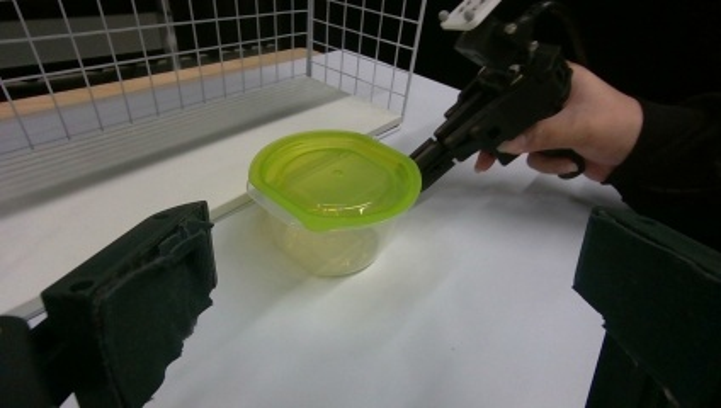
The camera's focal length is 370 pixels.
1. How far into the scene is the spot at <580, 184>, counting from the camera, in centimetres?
approximately 37 cm
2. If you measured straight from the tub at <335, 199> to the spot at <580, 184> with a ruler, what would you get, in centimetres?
approximately 29 cm
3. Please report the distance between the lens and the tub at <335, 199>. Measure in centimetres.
approximately 21 cm
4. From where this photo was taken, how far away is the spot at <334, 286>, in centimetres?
approximately 24 cm
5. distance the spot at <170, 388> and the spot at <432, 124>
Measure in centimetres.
approximately 37 cm
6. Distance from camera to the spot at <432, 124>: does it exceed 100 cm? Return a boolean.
false
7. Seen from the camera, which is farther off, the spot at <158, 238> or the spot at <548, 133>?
the spot at <548, 133>
